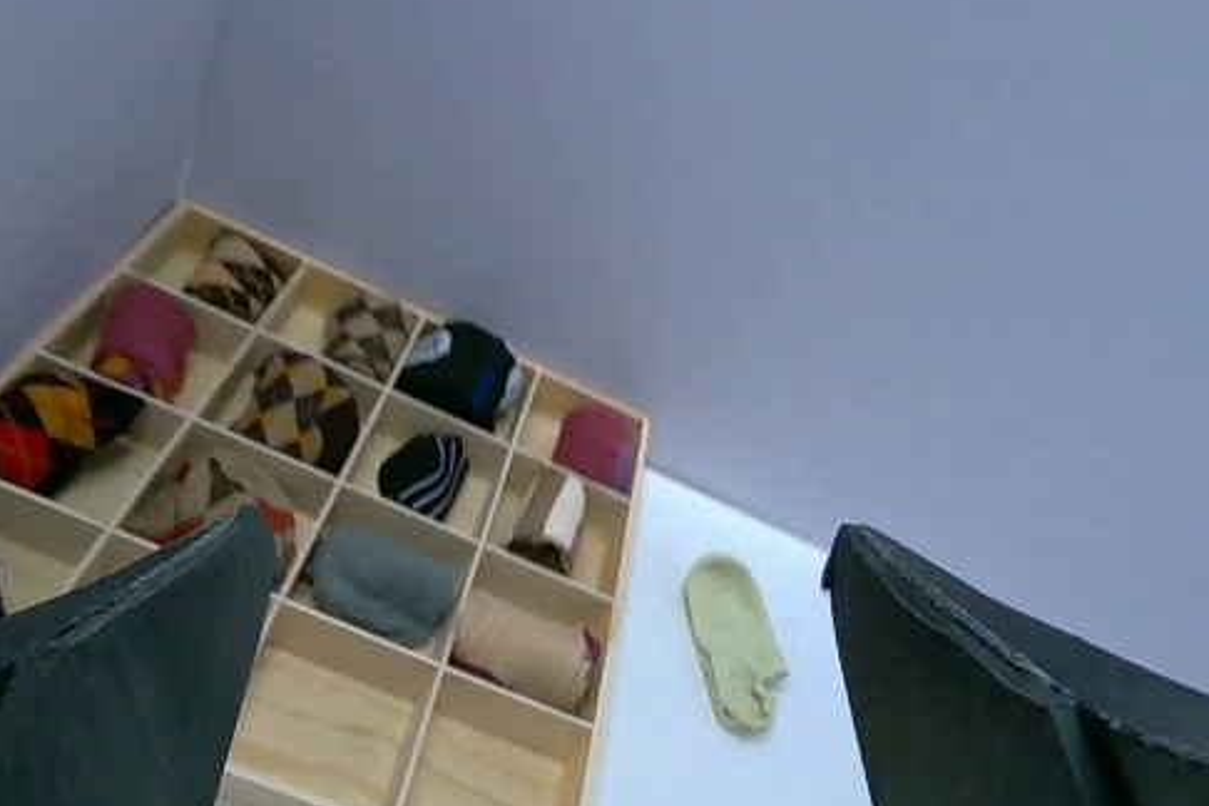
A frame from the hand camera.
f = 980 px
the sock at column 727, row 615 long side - 152 mm
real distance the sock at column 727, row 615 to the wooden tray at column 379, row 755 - 324 mm
